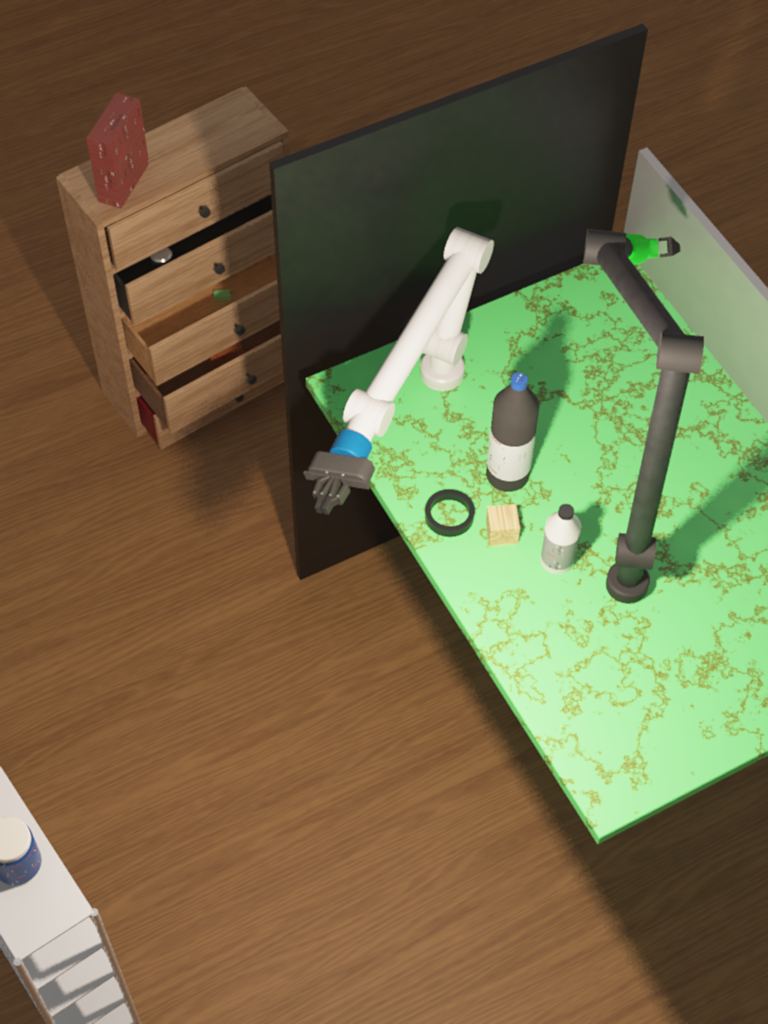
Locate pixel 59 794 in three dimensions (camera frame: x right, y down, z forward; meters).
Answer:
(-0.770, 0.671, 3.992)

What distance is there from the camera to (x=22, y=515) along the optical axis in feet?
14.51

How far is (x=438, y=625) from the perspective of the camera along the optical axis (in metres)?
4.25

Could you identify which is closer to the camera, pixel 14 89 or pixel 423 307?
pixel 423 307

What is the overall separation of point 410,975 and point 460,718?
2.128 feet

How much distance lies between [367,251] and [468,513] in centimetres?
57.4

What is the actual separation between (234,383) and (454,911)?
1.46 metres

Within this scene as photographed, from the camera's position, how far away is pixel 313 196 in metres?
3.20

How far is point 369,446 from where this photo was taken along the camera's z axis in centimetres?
316.4

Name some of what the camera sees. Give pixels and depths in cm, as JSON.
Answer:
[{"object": "bottle", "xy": [512, 435], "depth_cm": 319.7}]

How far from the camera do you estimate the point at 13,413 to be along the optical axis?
4.60 metres

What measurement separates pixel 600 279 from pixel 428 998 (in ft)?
5.35

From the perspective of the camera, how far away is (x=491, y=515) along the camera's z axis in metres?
3.26

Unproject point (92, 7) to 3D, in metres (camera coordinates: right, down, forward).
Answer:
(-0.954, -1.652, 5.505)

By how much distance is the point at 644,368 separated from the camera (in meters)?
3.53

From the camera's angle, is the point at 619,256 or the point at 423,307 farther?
the point at 423,307

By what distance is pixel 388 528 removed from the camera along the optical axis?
14.227 ft

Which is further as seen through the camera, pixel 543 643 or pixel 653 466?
pixel 543 643
